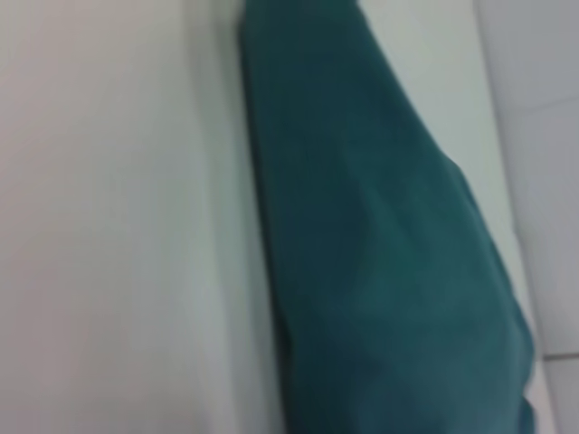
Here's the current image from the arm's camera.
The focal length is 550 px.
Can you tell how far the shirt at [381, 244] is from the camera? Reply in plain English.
Estimated at 21.7 centimeters.
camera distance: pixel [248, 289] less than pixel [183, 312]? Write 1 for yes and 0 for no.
0
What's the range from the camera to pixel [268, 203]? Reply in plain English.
23.2 centimeters from the camera.
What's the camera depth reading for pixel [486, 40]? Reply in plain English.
Roughly 93.4 centimeters from the viewpoint.
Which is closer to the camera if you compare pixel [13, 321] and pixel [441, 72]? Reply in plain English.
Pixel [13, 321] is nearer the lens.
